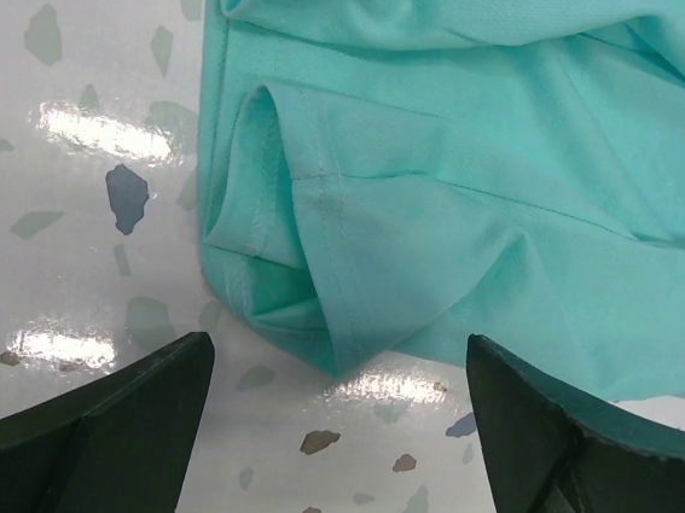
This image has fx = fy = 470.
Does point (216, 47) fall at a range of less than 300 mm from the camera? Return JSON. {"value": true}
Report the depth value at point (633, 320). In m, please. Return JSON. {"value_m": 0.192}
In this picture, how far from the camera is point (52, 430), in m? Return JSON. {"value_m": 0.076}
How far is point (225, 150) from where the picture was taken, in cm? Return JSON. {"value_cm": 15.8}
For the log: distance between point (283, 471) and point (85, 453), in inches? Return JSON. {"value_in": 4.2}
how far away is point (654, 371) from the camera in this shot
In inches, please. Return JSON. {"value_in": 7.2}
